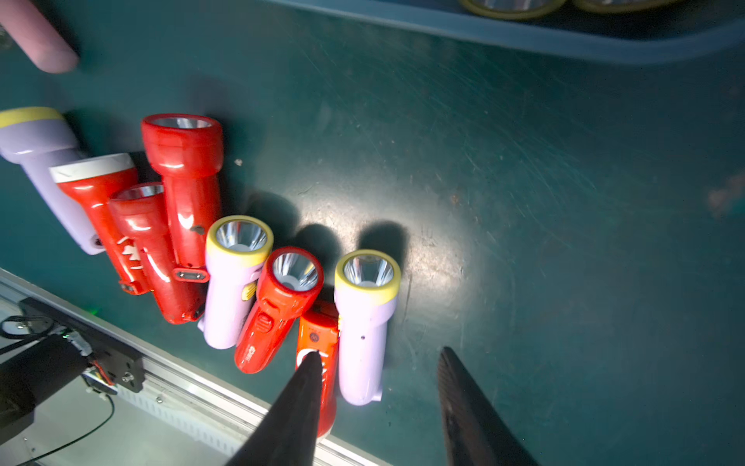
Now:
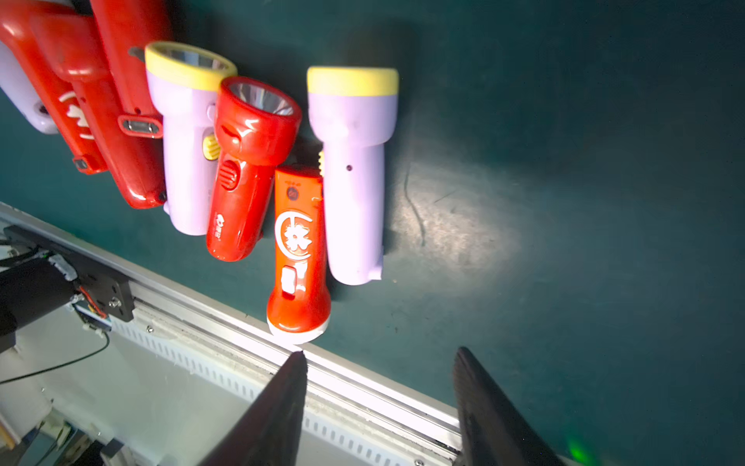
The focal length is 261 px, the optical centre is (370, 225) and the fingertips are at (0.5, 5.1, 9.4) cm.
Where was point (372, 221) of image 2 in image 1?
[376, 367]
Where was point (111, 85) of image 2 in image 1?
[168, 241]
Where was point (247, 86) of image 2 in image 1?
[283, 255]
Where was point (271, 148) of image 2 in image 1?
[300, 310]
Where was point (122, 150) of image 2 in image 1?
[169, 285]
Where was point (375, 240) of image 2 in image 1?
[378, 377]
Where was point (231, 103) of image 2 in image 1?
[274, 286]
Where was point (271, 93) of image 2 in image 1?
[299, 255]
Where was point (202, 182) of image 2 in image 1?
[237, 315]
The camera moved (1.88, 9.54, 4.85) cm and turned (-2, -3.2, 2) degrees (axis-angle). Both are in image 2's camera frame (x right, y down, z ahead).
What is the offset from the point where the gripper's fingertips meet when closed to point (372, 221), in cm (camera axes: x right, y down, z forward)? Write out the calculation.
Same point in image 1: (376, 367)
Lens distortion: small, but non-square pixels can throw off triangulation
Depth ≈ 15.7 cm
Right of the camera = (x − centre x) × depth / focal length = (372 − 370) × 15.7 / 261 = 0.1 cm
Down from the camera = (y − centre y) × depth / focal length = (221 − 225) × 15.7 / 261 = -0.2 cm
From the fingertips = (right, down, depth) − fingertips = (0.1, -0.2, 15.7) − (0.5, 5.1, 9.4) = (-0.4, -5.3, 6.3) cm
Between the fingers? no
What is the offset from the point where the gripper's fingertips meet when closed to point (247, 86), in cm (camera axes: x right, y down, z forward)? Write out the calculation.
Same point in image 1: (283, 255)
Lens distortion: small
With the camera's turn undone = (283, 255) rotated by (2, 3.2, -2) degrees = (300, 248)
Disparity in y = 248 − 86 = 162 px
Pixels from centre = 248 − 225 = 23 px
Depth = (focal length × move down − pixels from centre × move ahead) / disparity = (261 × 9.54 − 23 × 4.85) / 162 = (2489.94 − 111.55) / 162 = 2378.39 / 162 = 14.7 cm
Right of the camera ≈ -6.9 cm
Down from the camera ≈ -7.3 cm
From the fingertips = (right, down, depth) − fingertips = (-6.9, -7.3, 14.7) − (0.5, 5.1, 9.4) = (-7.4, -12.4, 5.3) cm
Between the fingers? no
